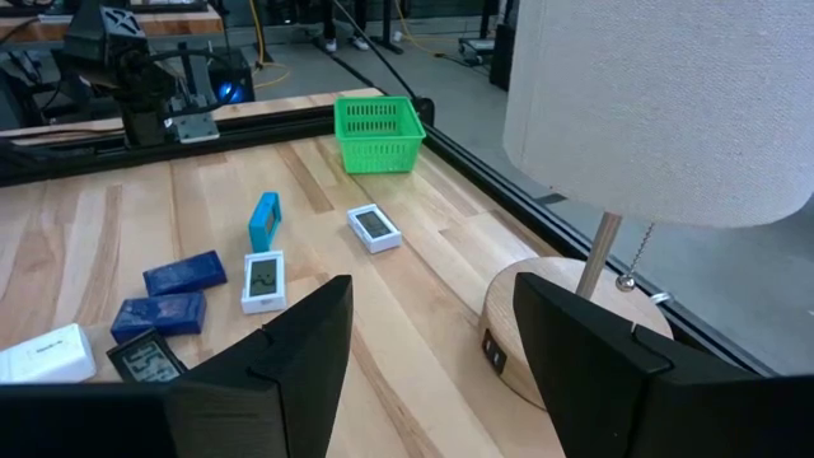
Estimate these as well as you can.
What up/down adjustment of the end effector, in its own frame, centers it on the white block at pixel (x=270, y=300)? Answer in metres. 0.12 m down.
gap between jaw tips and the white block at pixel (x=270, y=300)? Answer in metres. 0.27 m.
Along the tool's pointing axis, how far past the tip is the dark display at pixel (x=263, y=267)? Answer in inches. 10 in.
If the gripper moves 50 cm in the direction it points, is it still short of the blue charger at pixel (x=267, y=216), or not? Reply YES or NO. NO.
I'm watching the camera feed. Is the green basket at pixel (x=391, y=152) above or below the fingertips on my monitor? Above.
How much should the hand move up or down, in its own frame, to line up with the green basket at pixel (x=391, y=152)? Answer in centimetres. 4 cm down.
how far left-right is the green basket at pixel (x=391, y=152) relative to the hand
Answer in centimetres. 3 cm left.
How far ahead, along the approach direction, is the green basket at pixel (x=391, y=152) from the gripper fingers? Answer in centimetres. 44 cm.
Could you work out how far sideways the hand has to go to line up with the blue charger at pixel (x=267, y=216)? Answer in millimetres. 148 mm left.
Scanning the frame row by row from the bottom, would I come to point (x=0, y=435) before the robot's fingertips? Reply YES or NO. YES.
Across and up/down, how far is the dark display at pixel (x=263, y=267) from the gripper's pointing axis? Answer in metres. 0.14 m left / 0.11 m down.
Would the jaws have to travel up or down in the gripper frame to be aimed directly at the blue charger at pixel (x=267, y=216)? Down.
